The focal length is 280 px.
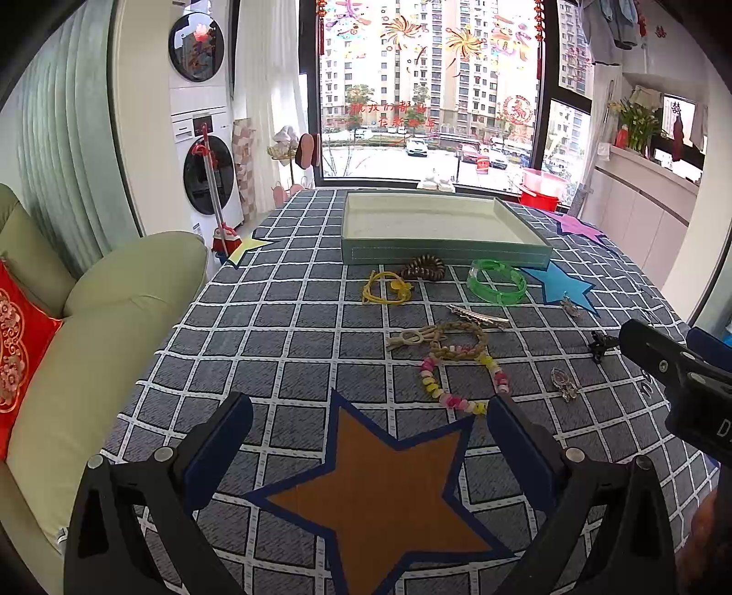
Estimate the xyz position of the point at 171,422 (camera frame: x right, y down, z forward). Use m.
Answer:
(-0.155, 0.086, 0.170)

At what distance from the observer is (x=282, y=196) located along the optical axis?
1760 mm

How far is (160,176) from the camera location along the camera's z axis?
719mm

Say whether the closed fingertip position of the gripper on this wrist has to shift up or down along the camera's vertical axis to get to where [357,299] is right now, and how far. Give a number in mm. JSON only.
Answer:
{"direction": "up", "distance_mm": 49}

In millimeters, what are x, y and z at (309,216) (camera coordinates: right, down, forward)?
(-103, -170, 466)

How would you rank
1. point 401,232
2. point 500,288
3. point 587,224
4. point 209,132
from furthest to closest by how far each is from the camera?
point 209,132
point 587,224
point 401,232
point 500,288

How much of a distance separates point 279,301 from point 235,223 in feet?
5.801

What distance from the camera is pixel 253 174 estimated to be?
1724 millimetres

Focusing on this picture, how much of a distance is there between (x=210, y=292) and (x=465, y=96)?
2193 millimetres

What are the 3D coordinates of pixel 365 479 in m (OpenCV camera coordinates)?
(-0.002, 0.101, 0.151)

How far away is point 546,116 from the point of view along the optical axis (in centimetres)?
144.6

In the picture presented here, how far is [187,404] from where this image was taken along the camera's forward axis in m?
0.184

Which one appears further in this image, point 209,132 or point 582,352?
point 209,132

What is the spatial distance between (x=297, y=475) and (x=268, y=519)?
0.036m

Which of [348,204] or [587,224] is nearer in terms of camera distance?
[348,204]

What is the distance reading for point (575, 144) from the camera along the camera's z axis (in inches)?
59.95

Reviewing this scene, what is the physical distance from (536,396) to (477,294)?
0.132 metres

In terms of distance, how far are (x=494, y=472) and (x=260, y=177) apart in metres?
2.129

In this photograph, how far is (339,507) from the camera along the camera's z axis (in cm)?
13.7

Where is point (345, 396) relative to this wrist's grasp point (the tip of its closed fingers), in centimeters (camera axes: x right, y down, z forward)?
(-1.7, 2.6, 6.9)

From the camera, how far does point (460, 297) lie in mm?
290

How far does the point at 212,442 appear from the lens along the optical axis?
72 millimetres

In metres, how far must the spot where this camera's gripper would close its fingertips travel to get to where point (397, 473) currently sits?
0.070

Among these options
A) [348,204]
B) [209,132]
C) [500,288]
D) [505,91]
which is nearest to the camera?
[500,288]

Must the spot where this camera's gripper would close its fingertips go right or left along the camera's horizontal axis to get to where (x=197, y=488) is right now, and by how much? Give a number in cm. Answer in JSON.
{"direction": "left", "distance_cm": 4.9}

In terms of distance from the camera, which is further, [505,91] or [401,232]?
[505,91]

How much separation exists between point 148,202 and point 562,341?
1.130 metres
